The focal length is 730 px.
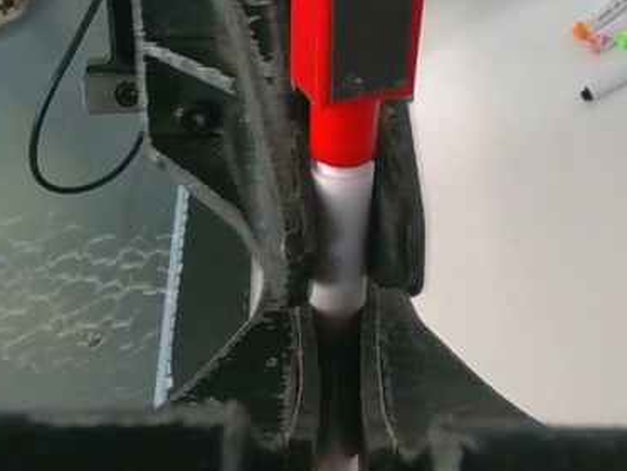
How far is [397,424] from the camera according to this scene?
2.80 inches

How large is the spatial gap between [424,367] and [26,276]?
582 millimetres

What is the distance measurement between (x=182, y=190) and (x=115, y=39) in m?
0.421

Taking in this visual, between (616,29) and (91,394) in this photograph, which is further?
(91,394)

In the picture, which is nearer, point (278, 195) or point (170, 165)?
point (278, 195)

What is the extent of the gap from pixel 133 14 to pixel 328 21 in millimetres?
91

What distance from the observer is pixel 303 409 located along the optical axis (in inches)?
3.03

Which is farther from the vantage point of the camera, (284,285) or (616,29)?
(616,29)

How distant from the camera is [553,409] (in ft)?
1.257

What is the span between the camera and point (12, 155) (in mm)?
712

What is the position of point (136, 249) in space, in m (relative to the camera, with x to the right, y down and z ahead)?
(-0.136, 0.010, 0.573)

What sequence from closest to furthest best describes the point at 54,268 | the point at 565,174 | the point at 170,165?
the point at 170,165 → the point at 565,174 → the point at 54,268

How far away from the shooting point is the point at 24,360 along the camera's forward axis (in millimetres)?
566

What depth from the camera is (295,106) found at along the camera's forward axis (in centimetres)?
10.5

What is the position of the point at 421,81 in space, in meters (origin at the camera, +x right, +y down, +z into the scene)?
(0.081, -0.116, 0.534)

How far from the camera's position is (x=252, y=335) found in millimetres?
101

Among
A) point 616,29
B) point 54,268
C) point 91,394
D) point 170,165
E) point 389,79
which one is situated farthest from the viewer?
point 54,268

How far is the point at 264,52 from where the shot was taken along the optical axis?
0.110 meters

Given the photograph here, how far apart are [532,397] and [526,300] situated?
57 mm

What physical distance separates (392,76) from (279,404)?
0.141 feet

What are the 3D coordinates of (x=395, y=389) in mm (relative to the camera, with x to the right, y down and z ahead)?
(9, 17, 82)

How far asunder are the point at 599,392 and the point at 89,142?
487 millimetres

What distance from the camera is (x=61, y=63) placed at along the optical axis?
0.759 meters
